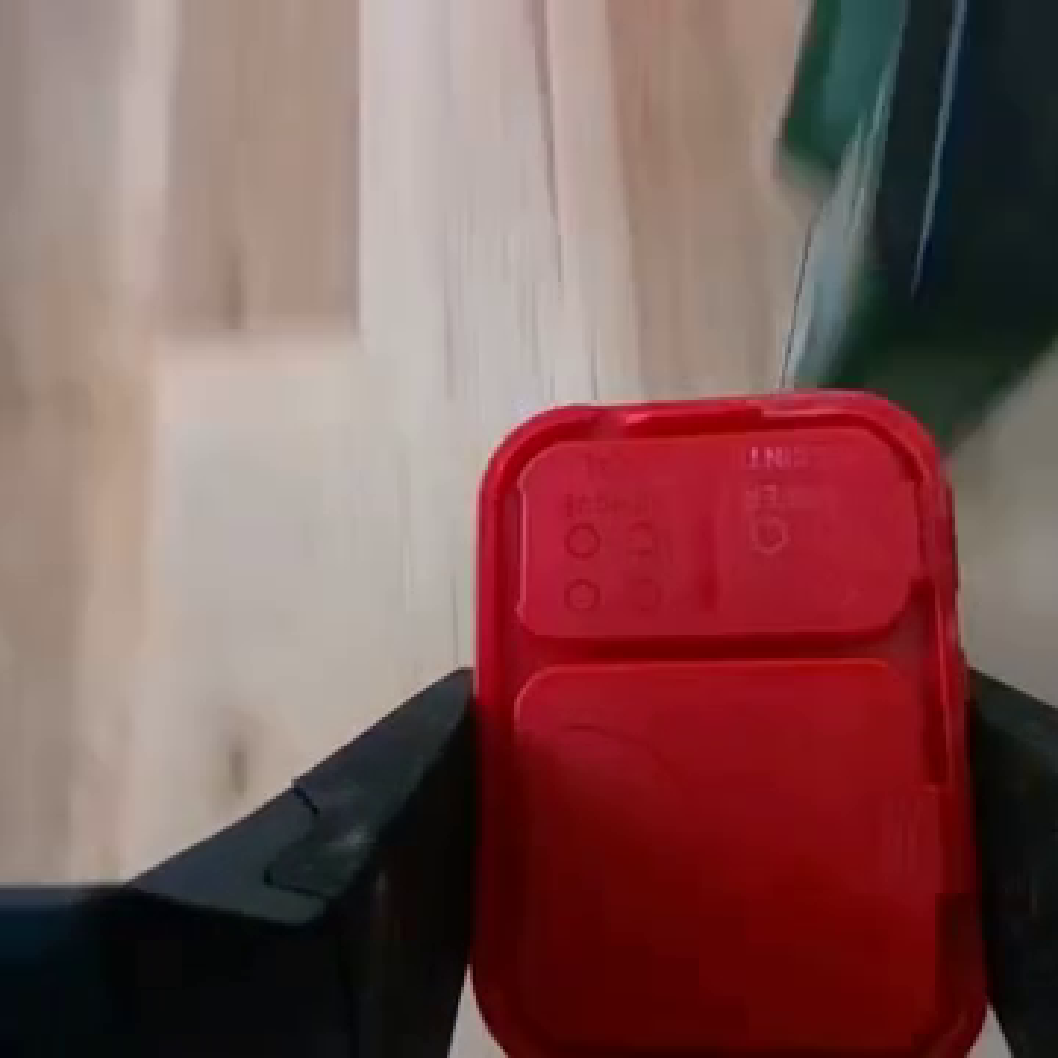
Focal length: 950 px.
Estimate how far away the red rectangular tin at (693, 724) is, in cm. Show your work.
Physical size ~ 4.4 cm
Edges: (477, 724), (965, 724)
Size in pixels = 965 - 477 = 488 px
Depth = focal length * physical size / size in pixels = 950 * 4.4 / 488 = 8.6 cm
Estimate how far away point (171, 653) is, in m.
0.192
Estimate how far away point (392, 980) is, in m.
0.068
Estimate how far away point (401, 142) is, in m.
0.222
